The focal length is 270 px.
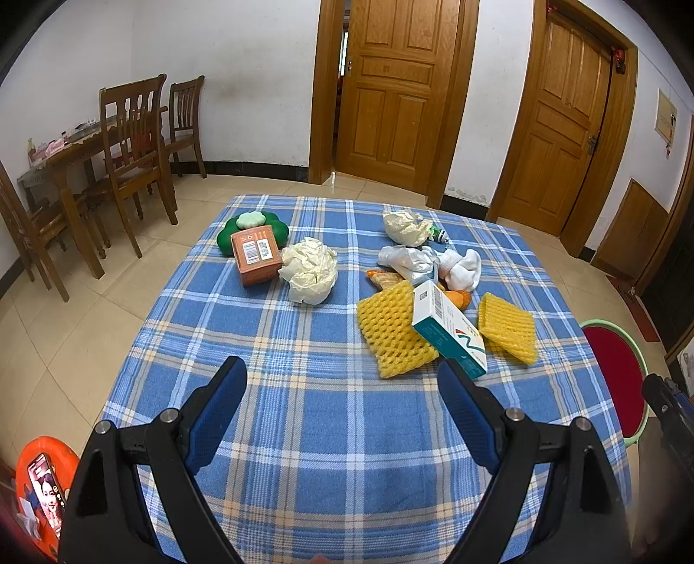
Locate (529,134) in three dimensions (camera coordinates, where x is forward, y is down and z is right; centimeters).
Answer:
(134.1, -110.5, 134.7)

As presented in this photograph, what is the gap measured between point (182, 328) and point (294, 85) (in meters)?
1.831

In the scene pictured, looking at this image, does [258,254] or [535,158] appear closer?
[258,254]

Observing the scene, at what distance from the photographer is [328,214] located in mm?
414

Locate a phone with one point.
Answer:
(41, 481)

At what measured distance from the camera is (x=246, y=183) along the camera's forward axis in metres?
1.853

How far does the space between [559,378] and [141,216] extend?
2141 millimetres

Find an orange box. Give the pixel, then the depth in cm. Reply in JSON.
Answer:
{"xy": [256, 255], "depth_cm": 24.8}

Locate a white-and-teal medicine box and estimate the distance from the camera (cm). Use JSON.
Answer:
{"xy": [447, 329], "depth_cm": 19.0}

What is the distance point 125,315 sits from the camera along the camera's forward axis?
2.879 feet

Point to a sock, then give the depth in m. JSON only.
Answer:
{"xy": [464, 267], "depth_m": 0.292}

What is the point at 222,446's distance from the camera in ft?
0.522

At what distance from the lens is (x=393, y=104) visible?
61.94 inches

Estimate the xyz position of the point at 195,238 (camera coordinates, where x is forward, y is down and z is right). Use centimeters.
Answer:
(130.7, -26.8, -82.9)

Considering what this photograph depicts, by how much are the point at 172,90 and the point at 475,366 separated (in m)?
2.624

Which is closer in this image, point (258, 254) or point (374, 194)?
point (258, 254)

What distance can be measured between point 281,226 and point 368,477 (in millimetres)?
300

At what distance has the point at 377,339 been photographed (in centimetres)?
22.8

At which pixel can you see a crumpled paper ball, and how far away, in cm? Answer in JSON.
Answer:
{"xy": [310, 270], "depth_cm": 25.2}

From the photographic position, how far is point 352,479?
0.152 metres

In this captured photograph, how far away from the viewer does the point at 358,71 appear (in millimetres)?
1492

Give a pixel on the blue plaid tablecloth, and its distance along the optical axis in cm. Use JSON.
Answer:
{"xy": [312, 417], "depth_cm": 18.7}

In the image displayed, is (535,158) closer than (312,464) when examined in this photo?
No
